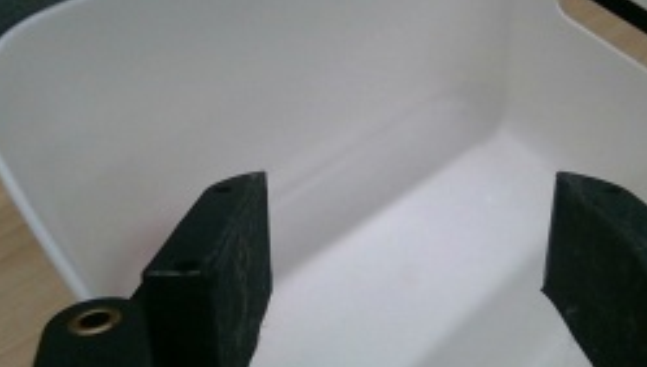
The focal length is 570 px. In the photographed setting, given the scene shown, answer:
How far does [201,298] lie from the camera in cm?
7.1

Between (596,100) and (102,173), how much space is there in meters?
0.24

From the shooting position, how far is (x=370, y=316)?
266 millimetres

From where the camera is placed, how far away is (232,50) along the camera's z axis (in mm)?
219

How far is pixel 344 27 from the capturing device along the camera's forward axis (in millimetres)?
255

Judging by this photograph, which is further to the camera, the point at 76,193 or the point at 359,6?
the point at 359,6

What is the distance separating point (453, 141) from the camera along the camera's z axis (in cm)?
33.2

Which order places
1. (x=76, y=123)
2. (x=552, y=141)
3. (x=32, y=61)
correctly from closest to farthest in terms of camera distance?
(x=32, y=61), (x=76, y=123), (x=552, y=141)

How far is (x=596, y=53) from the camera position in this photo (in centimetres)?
27.3

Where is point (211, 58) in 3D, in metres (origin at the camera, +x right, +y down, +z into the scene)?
(-0.041, -0.047, 0.213)

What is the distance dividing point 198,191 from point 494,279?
0.15 m

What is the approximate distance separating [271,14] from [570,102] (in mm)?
173

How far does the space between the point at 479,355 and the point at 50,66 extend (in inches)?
8.23

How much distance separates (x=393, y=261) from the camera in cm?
28.3

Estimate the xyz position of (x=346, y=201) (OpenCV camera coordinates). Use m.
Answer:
(0.013, 0.010, 0.301)

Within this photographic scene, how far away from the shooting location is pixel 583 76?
0.935 feet

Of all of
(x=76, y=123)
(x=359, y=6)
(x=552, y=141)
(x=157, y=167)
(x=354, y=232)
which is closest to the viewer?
(x=76, y=123)

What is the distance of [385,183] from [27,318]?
18.5 cm

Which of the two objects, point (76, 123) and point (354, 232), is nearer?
point (76, 123)

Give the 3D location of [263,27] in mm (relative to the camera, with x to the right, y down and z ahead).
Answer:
(-23, -61, 221)

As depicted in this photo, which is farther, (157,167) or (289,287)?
(289,287)

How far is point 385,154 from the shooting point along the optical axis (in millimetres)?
320

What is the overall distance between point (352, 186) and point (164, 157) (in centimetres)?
11.1
